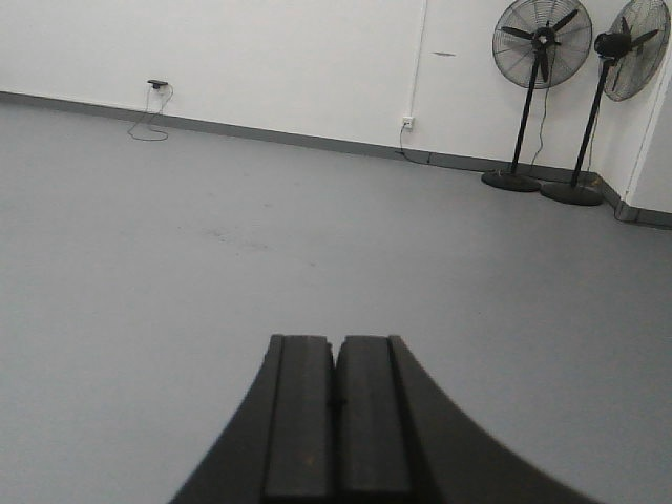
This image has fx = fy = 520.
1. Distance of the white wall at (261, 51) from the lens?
3.77 meters.
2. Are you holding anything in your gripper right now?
No, nothing visible.
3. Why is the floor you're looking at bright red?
The floor isn't red; it's a plain grey.
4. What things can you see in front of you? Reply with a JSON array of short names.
["pedestal fan", "pedestal fan", "white wall", "grey floor", "dark skirting along the wall", "wall outlet", "cables", "black gripper fingers"]
